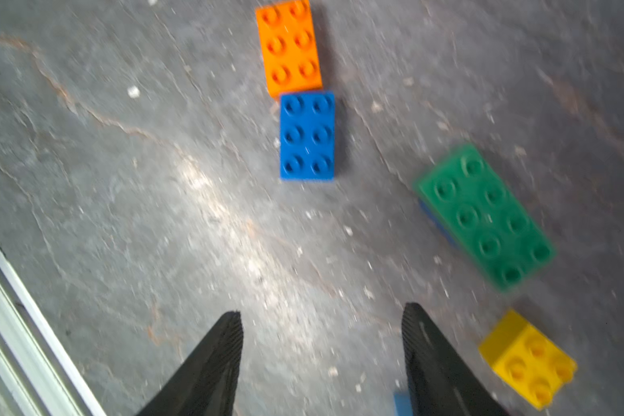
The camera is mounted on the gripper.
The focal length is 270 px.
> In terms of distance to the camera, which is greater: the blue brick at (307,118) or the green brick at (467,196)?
Between the blue brick at (307,118) and the green brick at (467,196), the object deeper in the scene is the blue brick.
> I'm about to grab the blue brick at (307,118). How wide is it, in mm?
The true width of the blue brick at (307,118) is 31 millimeters.
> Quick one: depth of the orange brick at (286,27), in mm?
The orange brick at (286,27) appears at a camera distance of 156 millimeters.
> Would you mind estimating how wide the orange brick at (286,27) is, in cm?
The true width of the orange brick at (286,27) is 3.1 centimeters.
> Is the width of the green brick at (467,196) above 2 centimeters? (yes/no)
yes
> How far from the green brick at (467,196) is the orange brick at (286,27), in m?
As the crow flies, the orange brick at (286,27) to the green brick at (467,196) is 0.130 meters.
